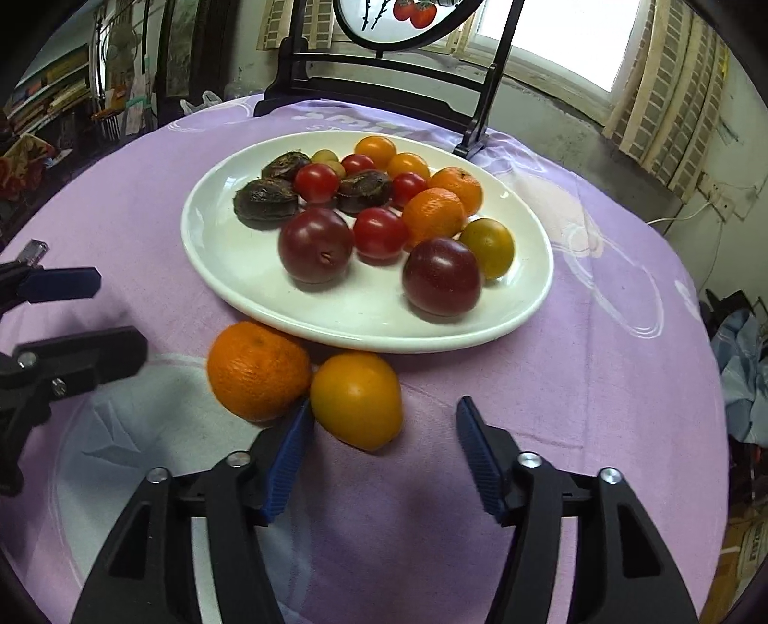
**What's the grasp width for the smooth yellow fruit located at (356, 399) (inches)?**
Something like 1.4in.

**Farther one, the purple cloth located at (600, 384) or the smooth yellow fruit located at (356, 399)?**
The purple cloth, by depth.

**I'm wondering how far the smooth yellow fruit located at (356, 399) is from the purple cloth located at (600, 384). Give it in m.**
0.164m or so.

